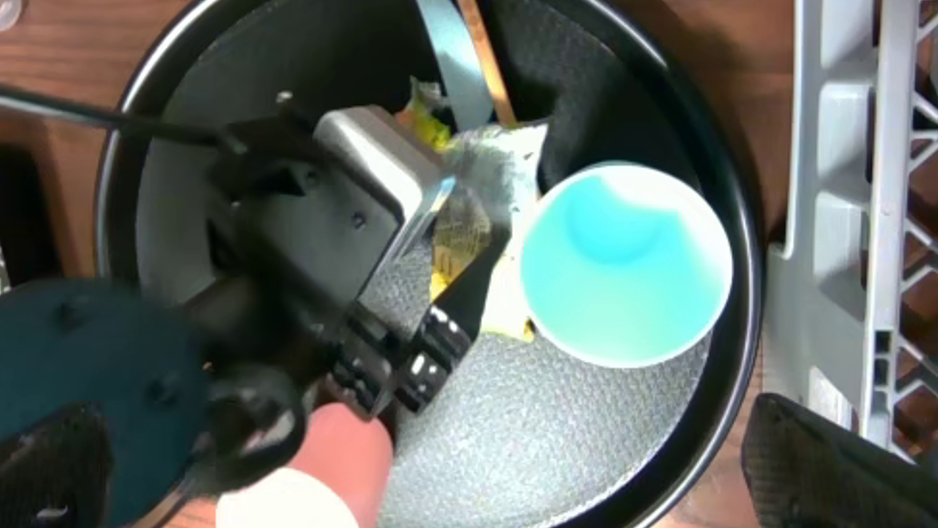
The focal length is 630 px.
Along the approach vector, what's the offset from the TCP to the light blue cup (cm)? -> 19.4
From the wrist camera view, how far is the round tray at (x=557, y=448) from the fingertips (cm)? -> 27.2
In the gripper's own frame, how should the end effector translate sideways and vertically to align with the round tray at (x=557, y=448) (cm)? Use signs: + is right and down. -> 7.1, 18.4
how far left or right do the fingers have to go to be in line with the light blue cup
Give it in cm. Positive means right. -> 9.4
